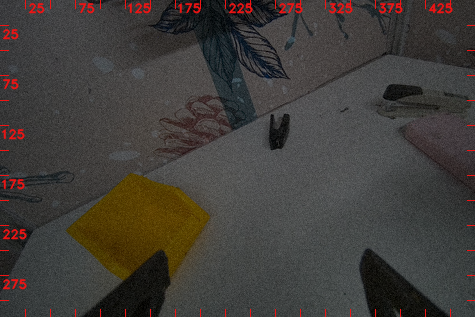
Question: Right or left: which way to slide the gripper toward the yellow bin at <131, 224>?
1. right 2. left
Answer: 2

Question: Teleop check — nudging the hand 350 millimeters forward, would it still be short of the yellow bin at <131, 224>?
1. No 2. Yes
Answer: 1

